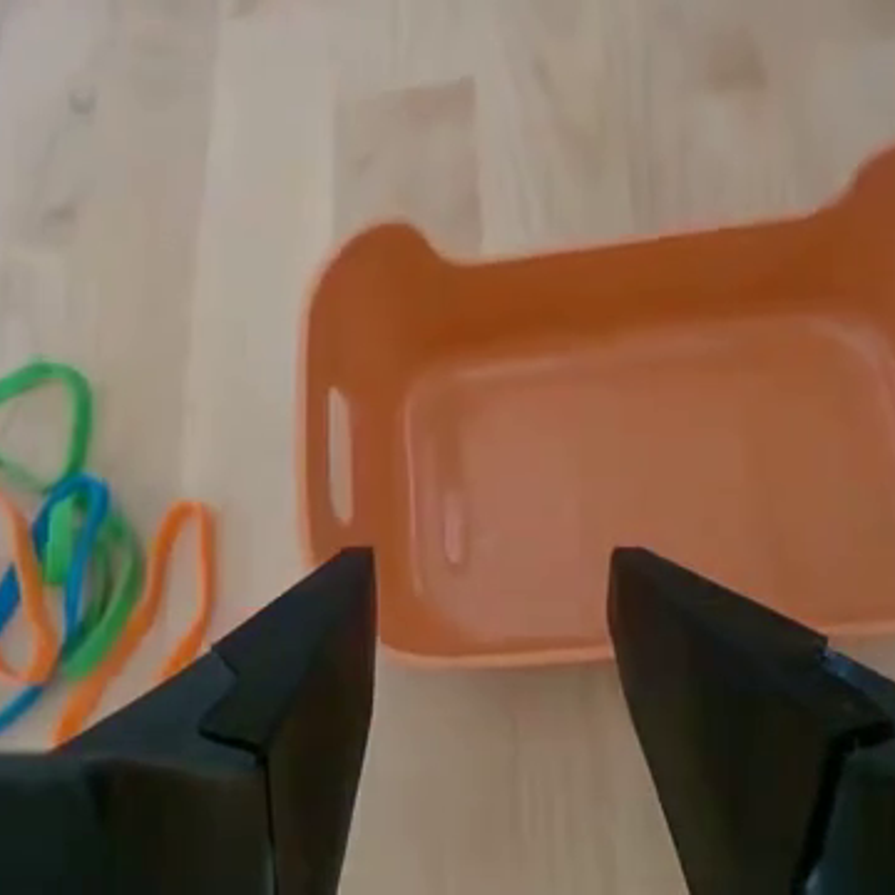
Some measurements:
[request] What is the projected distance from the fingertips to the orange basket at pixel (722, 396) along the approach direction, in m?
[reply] It's 0.110 metres.
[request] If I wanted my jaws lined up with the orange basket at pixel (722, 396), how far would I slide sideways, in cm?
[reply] 6.8 centimetres right to line up with the orange basket at pixel (722, 396).
